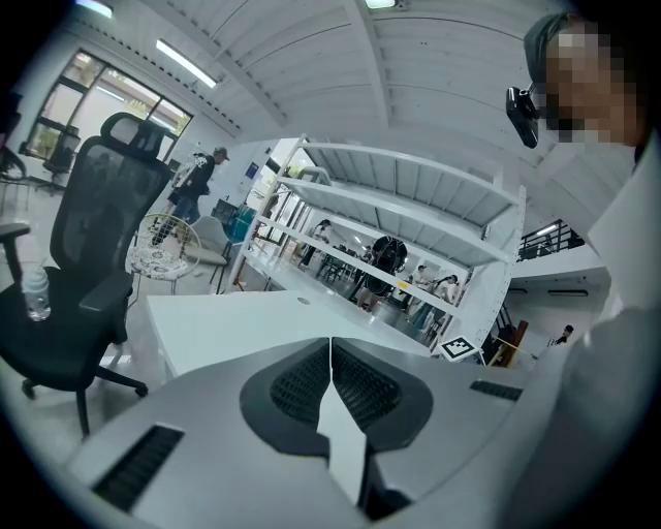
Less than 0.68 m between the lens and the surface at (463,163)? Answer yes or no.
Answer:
No.
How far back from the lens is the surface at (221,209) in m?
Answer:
3.82 m.
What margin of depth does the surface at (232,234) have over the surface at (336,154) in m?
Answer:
2.68 m.
